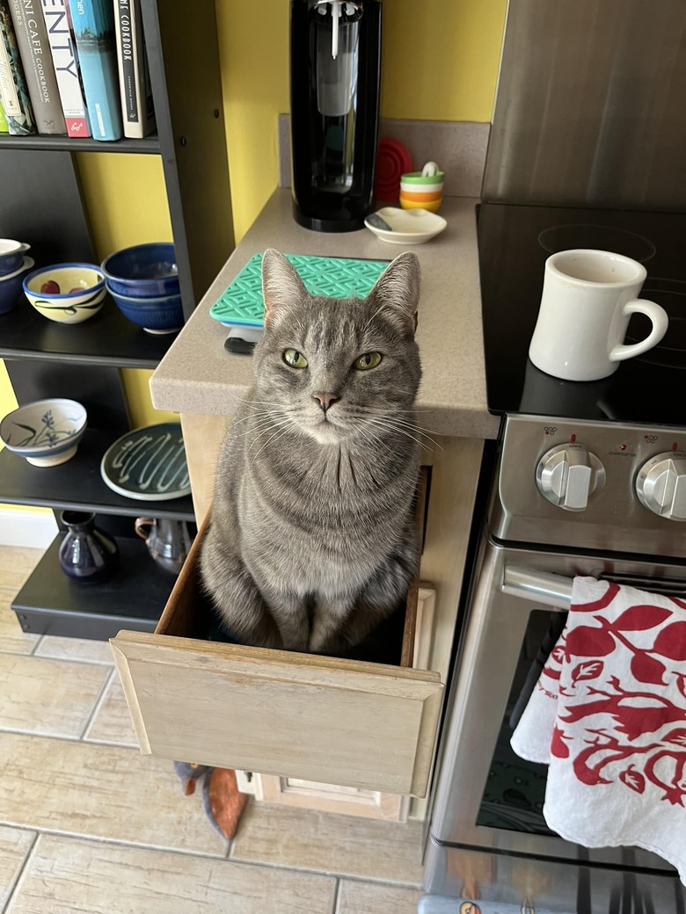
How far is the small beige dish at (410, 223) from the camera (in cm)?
122.7
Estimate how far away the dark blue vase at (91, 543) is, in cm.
171.5
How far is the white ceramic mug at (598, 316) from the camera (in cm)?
78.2
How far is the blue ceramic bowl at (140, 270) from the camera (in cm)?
142.7
